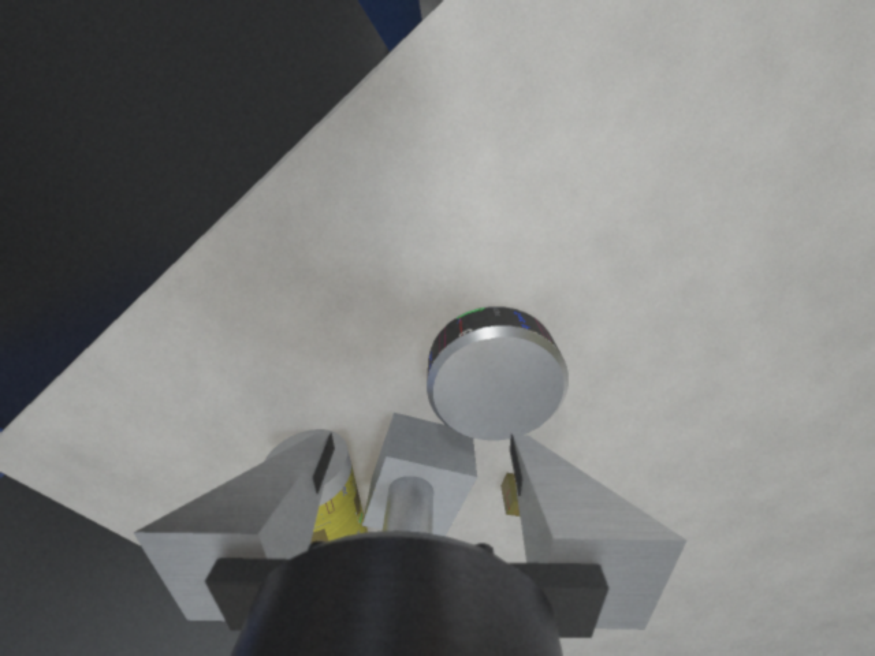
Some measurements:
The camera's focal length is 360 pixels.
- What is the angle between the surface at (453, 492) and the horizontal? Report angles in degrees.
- roughly 0 deg
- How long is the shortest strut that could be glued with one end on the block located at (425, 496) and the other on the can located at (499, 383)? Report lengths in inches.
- roughly 1 in
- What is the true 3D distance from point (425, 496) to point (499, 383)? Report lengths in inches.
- roughly 3 in
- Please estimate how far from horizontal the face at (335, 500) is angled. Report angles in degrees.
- roughly 51 deg
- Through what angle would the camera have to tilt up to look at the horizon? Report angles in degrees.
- roughly 62 deg
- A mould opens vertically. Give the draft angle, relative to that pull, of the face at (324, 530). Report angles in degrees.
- roughly 64 deg
